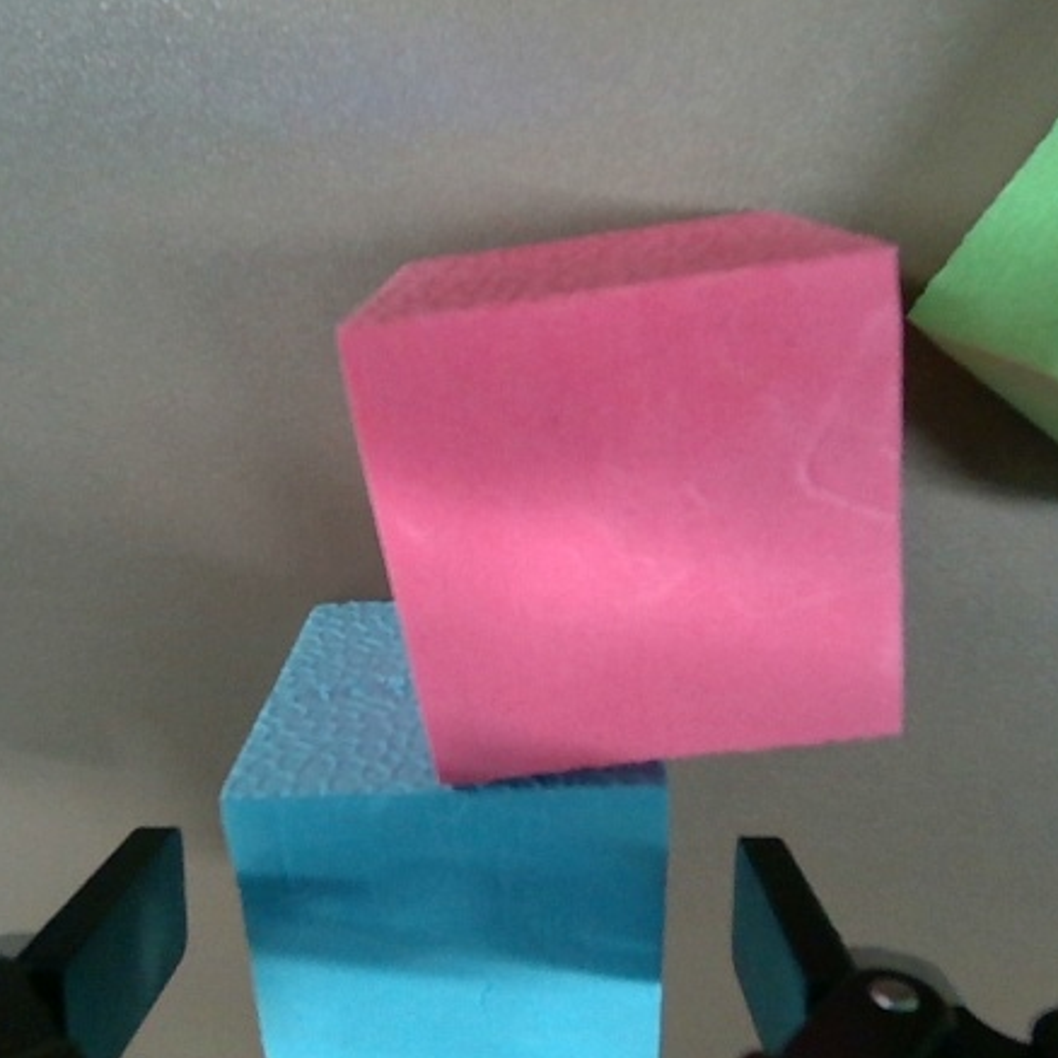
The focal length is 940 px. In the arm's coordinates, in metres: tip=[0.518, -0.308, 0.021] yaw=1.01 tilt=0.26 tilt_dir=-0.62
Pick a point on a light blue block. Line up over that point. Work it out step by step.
Light blue block: pixel (455, 943)
Spot straight below the gripper: (460, 883)
Gap right in the image ~ 0.002 m
Gap up in the image ~ 0.015 m (measured parallel to the ground, though from here the point appears below the landing spot)
Image right, in the arm's axes = (cos(yaw), sin(yaw)) = (cos(1.01), sin(1.01)) = (0.532, 0.847)
Image up, in the arm's axes = (-sin(yaw), cos(yaw)) = (-0.847, 0.532)
Move = gap right * image right + gap up * image up = 0.002 * (0.532, 0.847) + 0.015 * (-0.847, 0.532) = (-0.012, 0.010) m
Target = tip + move = (0.518, -0.308) + (-0.012, 0.010) = (0.506, -0.298) m
Distance to move = sqrt((-0.012)**2 + 0.010**2) = 0.016 m
Lined up before moving (within 0.02 m)? 0.016 < 0.02, so yes
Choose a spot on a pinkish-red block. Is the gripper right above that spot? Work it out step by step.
Pinkish-red block: pixel (626, 436)
Spot straight below the gripper: (460, 883)
Gap right in the image ~ 0.025 m
Gap up in the image ~ 0.089 m
Image right, in the arm's axes = (cos(yaw), sin(yaw)) = (cos(1.01), sin(1.01)) = (0.532, 0.847)
Image up, in the arm's axes = (-sin(yaw), cos(yaw)) = (-0.847, 0.532)
Move = gap right * image right + gap up * image up = 0.025 * (0.532, 0.847) + 0.089 * (-0.847, 0.532) = (-0.062, 0.069) m
Target = tip + move = (0.518, -0.308) + (-0.062, 0.069) = (0.456, -0.239) m
Distance to move = sqrt((-0.062)**2 + 0.069**2) = 0.093 m
Lined up (within 0.02 m)? 0.093 >= 0.02, so no
